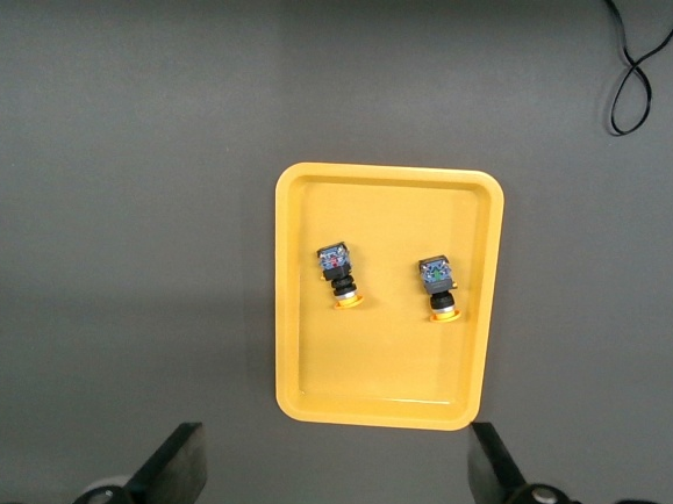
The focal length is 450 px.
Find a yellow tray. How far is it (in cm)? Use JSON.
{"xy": [369, 365], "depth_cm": 60.1}
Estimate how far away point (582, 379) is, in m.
0.59
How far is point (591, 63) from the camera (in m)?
0.50
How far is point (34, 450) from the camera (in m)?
0.67
